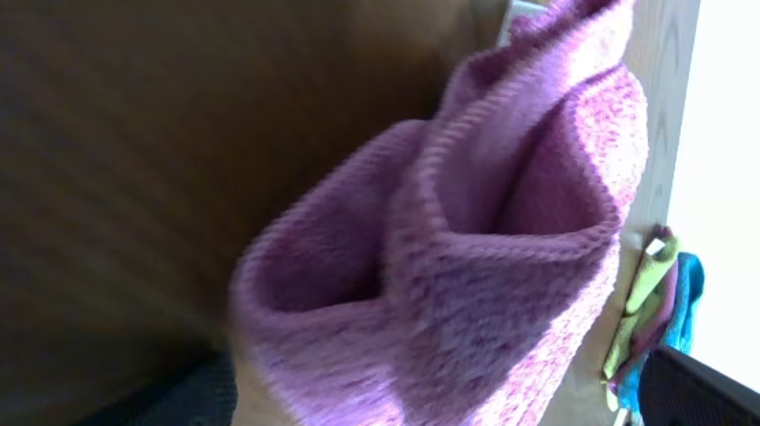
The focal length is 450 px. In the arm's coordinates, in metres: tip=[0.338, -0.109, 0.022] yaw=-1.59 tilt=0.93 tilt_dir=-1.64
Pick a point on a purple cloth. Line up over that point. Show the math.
Purple cloth: at (421, 284)
Where the gripper would land: (422, 369)
Gap right in the image: about -0.007 m
Gap up in the image: about 0.029 m
Image right, in the arm's axes = (cos(yaw), sin(yaw)) = (cos(-1.59), sin(-1.59)) = (-0.019, -1.000)
Image up, in the arm's axes = (-sin(yaw), cos(yaw)) = (1.000, -0.019)
Move = gap right * image right + gap up * image up = -0.007 * (-0.019, -1.000) + 0.029 * (1.000, -0.019) = (0.029, 0.006) m
New position = tip + move = (0.338, -0.109) + (0.029, 0.006) = (0.367, -0.103) m
Distance to move = sqrt(0.029^2 + 0.006^2) = 0.030 m
Lined up to begin with (within 0.02 m)? 0.030 >= 0.02, so no
